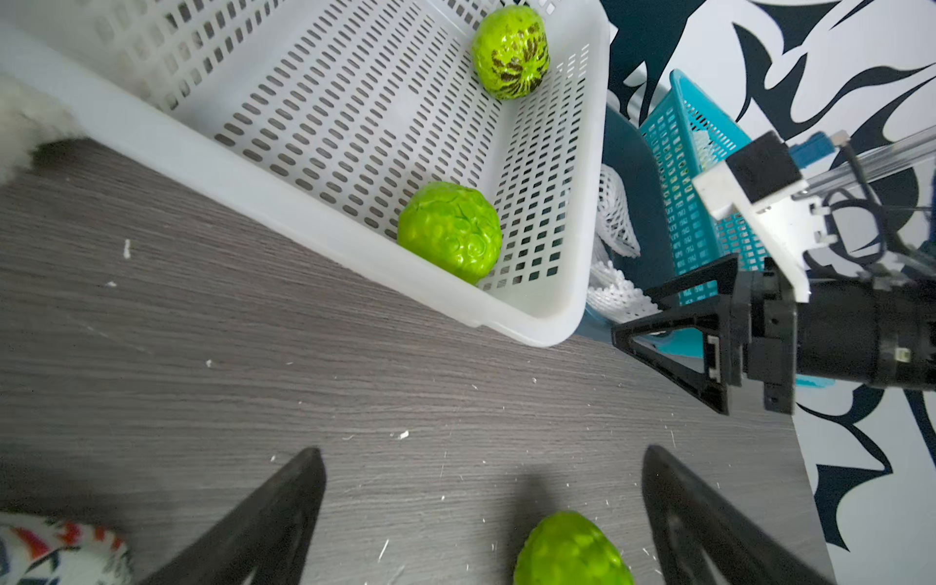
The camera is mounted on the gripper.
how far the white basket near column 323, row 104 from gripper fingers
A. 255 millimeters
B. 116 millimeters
A
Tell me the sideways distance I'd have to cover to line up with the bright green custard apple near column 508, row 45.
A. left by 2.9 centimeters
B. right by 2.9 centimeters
B
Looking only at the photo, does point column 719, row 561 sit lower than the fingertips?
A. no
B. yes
B
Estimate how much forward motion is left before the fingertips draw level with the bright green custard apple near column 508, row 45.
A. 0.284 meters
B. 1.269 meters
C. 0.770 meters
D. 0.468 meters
A
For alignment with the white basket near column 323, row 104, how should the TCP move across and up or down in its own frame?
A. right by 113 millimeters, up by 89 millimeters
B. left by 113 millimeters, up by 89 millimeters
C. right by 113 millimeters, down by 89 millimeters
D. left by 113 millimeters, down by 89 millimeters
B
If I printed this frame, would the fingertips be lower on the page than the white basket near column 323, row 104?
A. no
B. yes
B
